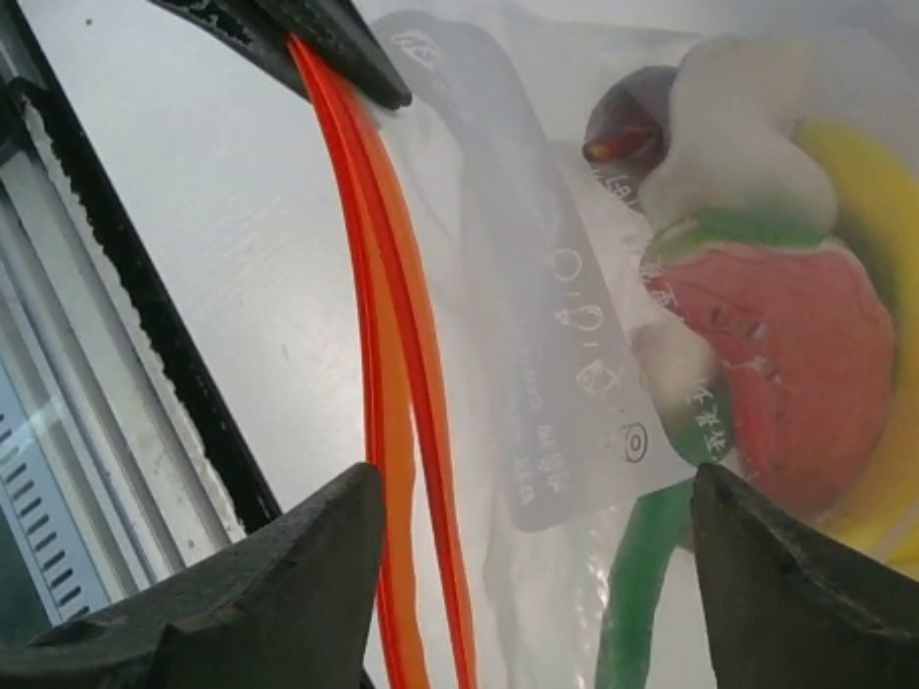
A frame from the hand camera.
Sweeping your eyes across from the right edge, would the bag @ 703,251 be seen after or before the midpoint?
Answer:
before
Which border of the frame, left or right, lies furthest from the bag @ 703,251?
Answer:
left
